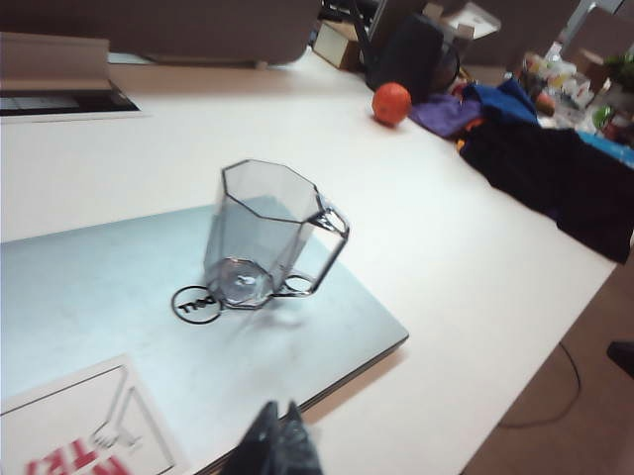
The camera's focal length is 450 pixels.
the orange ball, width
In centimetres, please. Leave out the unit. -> 7.5
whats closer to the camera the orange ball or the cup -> cup
